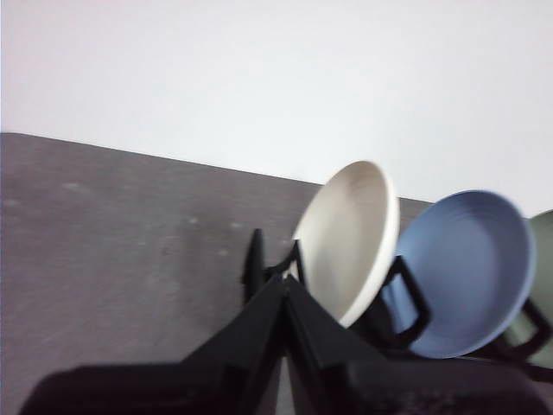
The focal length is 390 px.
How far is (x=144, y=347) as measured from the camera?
0.389 meters

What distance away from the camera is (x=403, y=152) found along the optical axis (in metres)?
0.773

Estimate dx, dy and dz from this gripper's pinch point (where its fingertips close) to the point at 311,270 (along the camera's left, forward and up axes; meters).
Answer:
(-0.034, 0.355, -0.046)

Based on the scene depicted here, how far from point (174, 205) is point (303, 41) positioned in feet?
1.121

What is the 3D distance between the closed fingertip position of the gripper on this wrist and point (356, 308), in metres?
0.237

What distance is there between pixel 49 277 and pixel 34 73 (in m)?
0.400

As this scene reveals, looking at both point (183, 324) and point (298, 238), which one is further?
point (298, 238)

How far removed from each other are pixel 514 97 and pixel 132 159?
2.320 feet

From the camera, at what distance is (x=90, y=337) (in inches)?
15.12

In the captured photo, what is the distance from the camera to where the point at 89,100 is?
68.0 centimetres

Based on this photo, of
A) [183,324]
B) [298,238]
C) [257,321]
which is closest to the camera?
[257,321]

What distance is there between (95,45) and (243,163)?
313 mm

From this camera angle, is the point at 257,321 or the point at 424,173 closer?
the point at 257,321

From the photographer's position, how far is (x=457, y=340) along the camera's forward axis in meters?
0.427

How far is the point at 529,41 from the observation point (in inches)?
26.40

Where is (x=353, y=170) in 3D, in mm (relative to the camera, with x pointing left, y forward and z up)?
(-80, 441, 42)

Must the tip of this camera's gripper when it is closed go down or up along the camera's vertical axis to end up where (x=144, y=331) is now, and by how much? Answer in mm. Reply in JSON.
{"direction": "down", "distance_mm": 97}

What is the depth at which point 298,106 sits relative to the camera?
0.711 m

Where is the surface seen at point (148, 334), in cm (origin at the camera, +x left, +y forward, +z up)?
(13.8, 40.4, -12.9)

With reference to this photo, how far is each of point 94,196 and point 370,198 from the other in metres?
0.410

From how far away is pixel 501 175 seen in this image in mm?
816

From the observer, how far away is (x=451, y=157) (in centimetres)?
78.6

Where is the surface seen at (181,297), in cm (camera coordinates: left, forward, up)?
(11.7, 45.6, -10.4)

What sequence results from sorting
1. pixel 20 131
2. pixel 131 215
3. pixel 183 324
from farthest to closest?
pixel 20 131 → pixel 131 215 → pixel 183 324

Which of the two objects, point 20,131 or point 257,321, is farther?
point 20,131

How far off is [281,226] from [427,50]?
38.7 cm

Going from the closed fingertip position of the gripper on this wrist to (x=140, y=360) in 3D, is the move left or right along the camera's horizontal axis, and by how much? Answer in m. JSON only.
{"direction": "left", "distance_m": 0.137}
